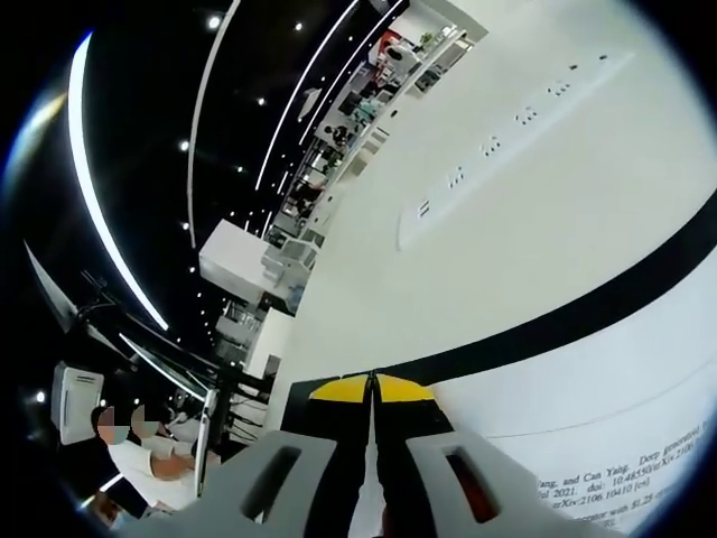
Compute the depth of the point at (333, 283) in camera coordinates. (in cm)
Estimated at 35.2 centimetres.

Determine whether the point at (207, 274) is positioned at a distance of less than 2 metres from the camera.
No.

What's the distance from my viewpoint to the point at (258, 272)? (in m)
About 4.026 metres from the camera.

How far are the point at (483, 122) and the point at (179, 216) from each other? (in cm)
It's about 416.7 centimetres.

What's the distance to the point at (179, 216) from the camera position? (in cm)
Roughly 281.8 centimetres from the viewpoint.

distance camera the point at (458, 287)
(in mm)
Looks like 114 millimetres.

